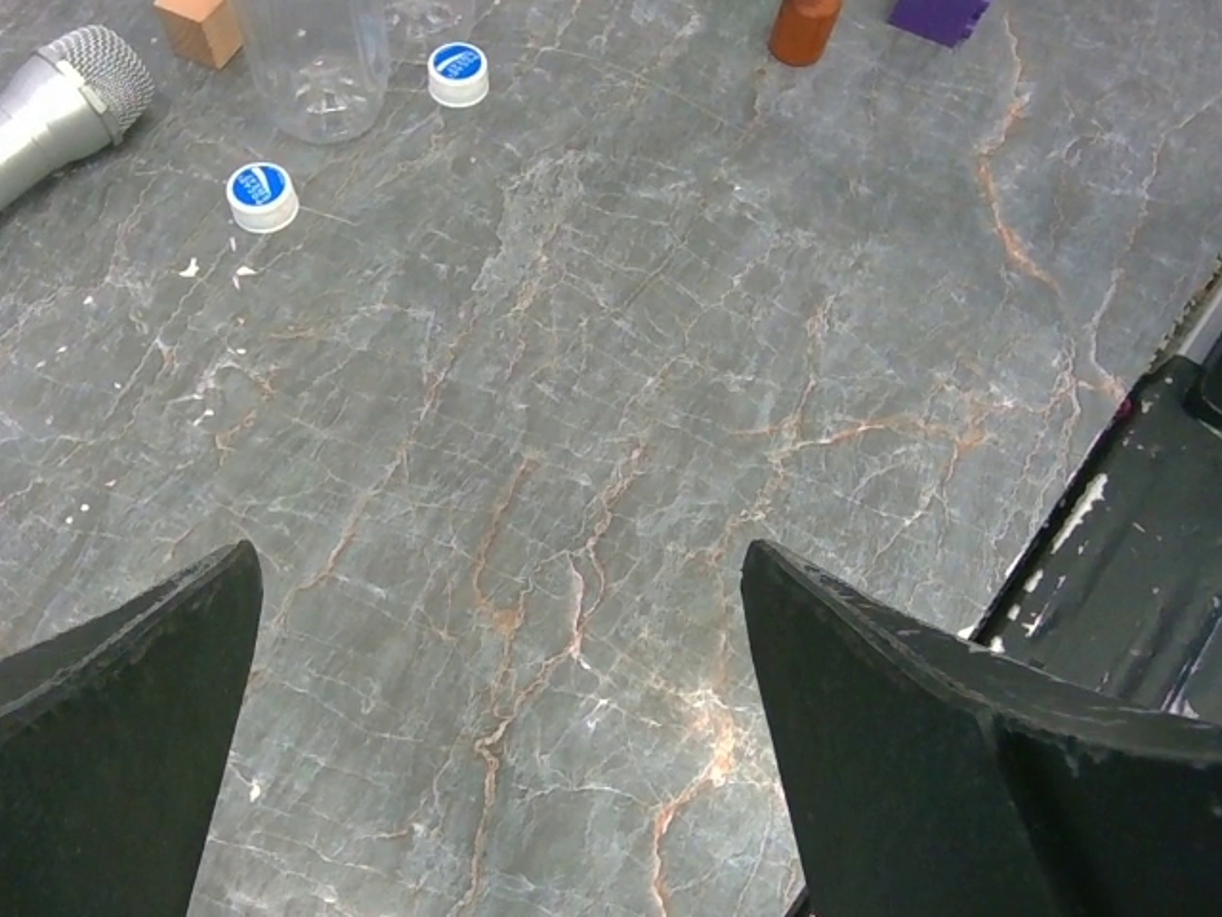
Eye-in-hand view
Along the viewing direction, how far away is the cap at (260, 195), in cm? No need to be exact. 37
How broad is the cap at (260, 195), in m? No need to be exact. 0.03
